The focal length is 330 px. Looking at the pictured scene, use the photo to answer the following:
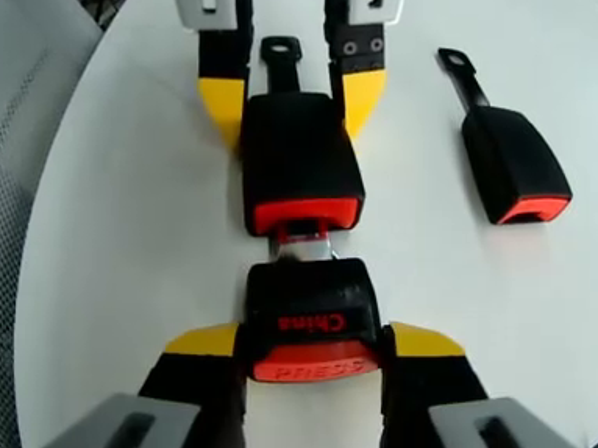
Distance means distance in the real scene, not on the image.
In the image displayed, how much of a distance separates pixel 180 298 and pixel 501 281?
6.18 inches

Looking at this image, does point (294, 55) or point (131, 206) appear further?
point (294, 55)

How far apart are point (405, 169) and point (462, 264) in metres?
0.061

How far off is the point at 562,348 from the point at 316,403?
0.137 metres

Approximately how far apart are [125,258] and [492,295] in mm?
181

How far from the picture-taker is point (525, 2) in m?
0.323

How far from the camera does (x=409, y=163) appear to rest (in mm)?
175

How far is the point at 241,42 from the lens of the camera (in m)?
0.121

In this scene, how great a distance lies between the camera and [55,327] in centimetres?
12.5

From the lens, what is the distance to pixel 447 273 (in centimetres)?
14.9

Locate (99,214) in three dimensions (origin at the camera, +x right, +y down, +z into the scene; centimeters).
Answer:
(-10.5, -0.2, 15.2)

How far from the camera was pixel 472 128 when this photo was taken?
170 mm

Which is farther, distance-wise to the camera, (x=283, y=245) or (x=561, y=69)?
(x=561, y=69)

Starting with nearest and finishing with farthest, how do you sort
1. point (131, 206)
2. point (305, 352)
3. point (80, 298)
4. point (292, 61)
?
point (305, 352) → point (80, 298) → point (131, 206) → point (292, 61)

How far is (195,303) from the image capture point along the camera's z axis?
138 mm

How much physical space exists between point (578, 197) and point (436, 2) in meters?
0.247

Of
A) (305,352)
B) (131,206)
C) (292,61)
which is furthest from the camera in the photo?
(292,61)

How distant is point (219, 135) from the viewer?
0.177 m

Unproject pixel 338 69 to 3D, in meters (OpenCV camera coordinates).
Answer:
(0.018, -0.070, 0.138)

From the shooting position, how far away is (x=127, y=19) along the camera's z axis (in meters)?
0.233

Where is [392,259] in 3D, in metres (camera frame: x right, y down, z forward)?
(0.044, 0.017, 0.151)

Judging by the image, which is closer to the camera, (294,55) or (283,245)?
(283,245)

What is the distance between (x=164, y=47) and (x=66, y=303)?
0.635ft
